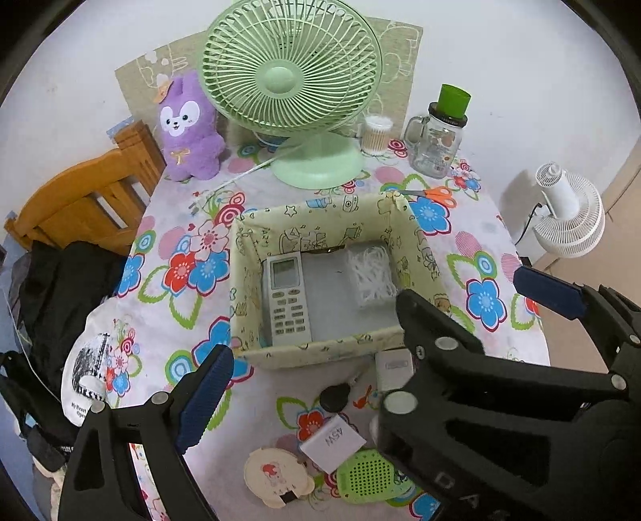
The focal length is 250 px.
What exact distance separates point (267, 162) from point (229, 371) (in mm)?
414

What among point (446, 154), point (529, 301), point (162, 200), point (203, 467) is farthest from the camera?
point (162, 200)

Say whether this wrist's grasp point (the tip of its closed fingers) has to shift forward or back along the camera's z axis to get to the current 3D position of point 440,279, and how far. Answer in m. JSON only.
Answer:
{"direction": "forward", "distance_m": 0.085}

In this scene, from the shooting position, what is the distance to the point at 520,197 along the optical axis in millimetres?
649

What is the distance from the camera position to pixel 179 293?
316 mm

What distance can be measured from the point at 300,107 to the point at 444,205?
300 mm

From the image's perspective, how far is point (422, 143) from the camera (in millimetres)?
372

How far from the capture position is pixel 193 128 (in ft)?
1.09

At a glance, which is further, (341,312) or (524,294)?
(341,312)

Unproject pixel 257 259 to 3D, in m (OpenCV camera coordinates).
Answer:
(-0.081, -0.025, 0.295)

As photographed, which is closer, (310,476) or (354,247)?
(310,476)

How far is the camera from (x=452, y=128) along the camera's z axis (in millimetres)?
316

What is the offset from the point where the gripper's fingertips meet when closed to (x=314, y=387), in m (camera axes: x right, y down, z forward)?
(-0.010, 0.090, 0.135)

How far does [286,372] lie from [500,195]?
33.86 inches

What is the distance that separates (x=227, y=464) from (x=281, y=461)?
7.1 cm

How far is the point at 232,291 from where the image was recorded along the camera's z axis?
0.698 ft

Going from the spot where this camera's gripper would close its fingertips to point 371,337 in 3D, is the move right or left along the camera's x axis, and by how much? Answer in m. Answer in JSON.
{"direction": "right", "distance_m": 0.040}

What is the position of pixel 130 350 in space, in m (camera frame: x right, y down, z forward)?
(-0.288, 0.105, 0.274)

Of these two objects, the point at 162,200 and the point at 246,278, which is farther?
the point at 162,200

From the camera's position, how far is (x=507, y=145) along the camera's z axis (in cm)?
46.7

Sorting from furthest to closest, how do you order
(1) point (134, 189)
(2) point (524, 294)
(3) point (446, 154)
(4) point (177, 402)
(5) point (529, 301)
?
1. (1) point (134, 189)
2. (3) point (446, 154)
3. (5) point (529, 301)
4. (2) point (524, 294)
5. (4) point (177, 402)

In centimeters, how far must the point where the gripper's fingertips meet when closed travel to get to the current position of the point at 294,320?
14.4

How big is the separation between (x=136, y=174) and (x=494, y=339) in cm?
78.4

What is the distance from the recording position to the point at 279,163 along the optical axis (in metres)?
0.41

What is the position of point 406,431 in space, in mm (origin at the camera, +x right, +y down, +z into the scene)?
(18, 33, 45)

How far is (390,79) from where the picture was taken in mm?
354

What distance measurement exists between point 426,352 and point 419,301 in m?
0.03
